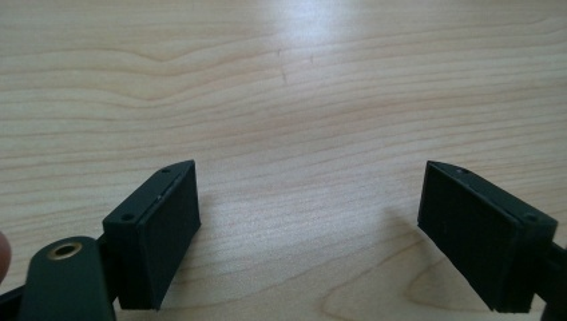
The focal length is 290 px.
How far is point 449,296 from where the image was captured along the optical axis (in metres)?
0.094

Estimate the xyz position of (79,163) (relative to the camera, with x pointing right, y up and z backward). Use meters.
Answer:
(-0.079, -0.002, -0.112)

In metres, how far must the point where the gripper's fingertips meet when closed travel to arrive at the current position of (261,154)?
0.022

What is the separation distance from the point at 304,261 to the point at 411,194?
0.161 ft

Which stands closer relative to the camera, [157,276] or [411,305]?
[157,276]

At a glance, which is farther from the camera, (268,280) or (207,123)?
(207,123)

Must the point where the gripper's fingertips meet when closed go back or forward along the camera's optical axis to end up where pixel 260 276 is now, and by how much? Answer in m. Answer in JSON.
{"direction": "back", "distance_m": 0.018}

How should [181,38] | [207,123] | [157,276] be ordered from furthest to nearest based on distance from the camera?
1. [181,38]
2. [207,123]
3. [157,276]

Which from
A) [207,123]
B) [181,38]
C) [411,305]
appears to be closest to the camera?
[411,305]

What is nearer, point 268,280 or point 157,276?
point 157,276

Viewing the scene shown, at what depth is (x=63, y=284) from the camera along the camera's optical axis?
0.050m

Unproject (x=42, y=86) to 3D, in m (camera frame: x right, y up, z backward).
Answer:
(-0.109, 0.033, -0.130)

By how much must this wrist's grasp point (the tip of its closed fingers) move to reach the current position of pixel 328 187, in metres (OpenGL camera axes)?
(0.007, -0.004, 0.001)

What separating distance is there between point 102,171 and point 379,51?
0.461ft

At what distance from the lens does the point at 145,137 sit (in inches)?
4.69

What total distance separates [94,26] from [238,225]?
13.6 centimetres

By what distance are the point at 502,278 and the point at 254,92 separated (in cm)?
10.9

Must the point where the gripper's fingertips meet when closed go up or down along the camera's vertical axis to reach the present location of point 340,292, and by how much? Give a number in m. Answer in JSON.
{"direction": "down", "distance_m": 0.036}

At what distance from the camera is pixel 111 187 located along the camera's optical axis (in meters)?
0.108

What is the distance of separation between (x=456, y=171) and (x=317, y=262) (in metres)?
0.051

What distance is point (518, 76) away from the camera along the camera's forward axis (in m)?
0.146

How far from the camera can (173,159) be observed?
0.375ft

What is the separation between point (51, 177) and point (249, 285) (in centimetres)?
8.5

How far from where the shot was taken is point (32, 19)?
0.500ft

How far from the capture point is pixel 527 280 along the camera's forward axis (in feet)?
0.201

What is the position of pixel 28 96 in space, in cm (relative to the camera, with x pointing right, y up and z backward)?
(-11.2, 2.8, -12.7)

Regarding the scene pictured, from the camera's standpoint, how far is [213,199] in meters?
0.107
